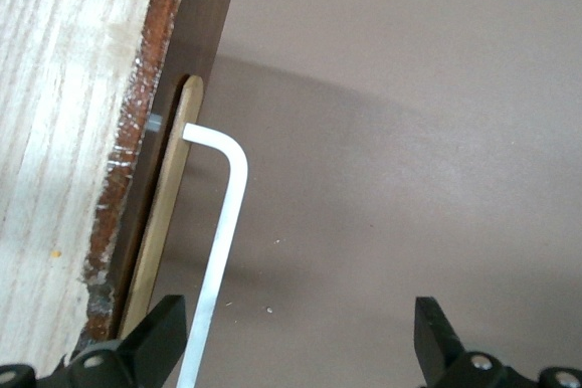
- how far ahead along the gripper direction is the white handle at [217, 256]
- about 84 mm
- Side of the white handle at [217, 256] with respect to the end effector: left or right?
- left
